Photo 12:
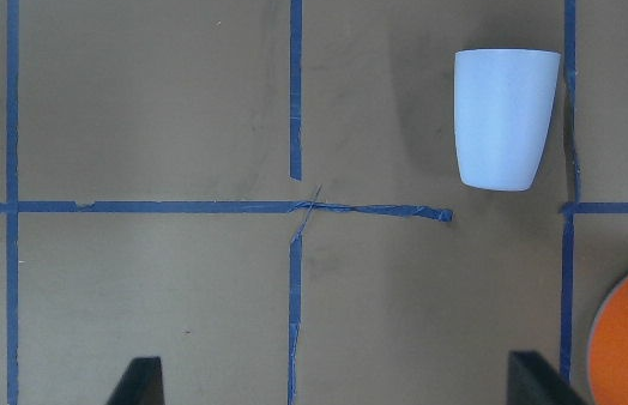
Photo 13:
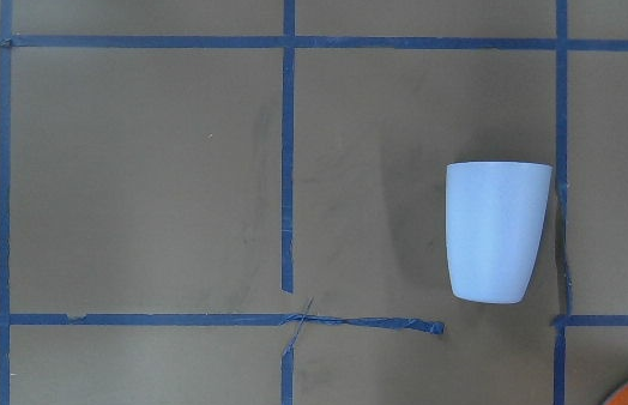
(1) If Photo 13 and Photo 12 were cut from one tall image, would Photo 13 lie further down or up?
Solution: Up.
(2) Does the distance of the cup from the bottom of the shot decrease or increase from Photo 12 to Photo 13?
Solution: Decrease.
